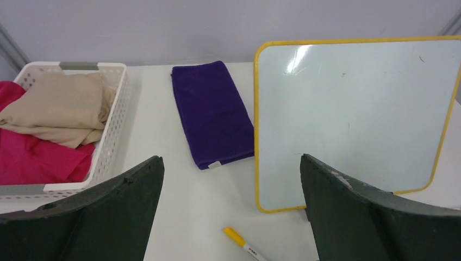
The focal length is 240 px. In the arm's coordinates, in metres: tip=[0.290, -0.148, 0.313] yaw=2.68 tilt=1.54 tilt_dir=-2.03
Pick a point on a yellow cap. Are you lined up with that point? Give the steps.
Yellow cap: at (228, 230)
Spot straight below the gripper: (220, 253)
Error right in the picture ≈ 0.011 m
Error up in the picture ≈ 0.034 m
Picture right, in the arm's axes = (cos(yaw), sin(yaw)) = (cos(2.68), sin(2.68)) = (-0.895, 0.445)
Picture up, in the arm's axes = (-sin(yaw), cos(yaw)) = (-0.445, -0.895)
Move = error right * picture right + error up * picture up = 0.011 * (-0.895, 0.445) + 0.034 * (-0.445, -0.895) = (-0.025, -0.026) m
New position = tip + move = (0.290, -0.148) + (-0.025, -0.026) = (0.265, -0.174) m
Distance to move = sqrt((-0.025)^2 + (-0.026)^2) = 0.036 m
Lined up (within 0.02 m)? 0.036 >= 0.02, so no
